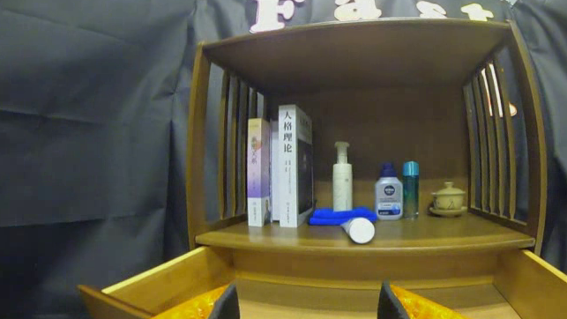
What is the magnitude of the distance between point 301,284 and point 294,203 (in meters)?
0.176

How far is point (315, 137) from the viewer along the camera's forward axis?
746 millimetres

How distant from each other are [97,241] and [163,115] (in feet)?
1.870

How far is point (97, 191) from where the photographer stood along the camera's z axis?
80.5 cm

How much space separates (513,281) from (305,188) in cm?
45.5

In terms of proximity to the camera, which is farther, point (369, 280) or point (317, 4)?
point (317, 4)

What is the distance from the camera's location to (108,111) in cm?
88.1

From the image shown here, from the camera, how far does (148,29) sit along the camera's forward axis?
106.0 cm

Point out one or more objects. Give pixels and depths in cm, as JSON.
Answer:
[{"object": "white tube", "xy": [360, 228], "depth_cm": 38.2}, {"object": "top shelf", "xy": [360, 37], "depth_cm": 45.2}, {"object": "white pump bottle", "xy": [342, 178], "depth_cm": 61.1}, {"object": "lidded cup", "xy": [448, 199], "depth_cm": 54.4}, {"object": "teal bottle", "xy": [411, 187], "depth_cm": 57.4}]

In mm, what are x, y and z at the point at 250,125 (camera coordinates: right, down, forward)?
(-66, -79, 577)

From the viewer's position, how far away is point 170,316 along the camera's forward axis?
4.01 inches

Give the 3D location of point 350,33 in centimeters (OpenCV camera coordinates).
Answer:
(10.8, -25.0, 44.1)

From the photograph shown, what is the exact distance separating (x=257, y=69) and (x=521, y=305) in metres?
0.691

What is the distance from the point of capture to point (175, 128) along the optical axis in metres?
1.030

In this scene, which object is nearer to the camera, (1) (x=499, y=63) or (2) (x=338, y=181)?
(1) (x=499, y=63)

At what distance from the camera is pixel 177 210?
3.137ft

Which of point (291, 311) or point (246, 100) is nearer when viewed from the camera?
point (291, 311)

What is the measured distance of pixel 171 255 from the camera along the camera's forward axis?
92.2cm
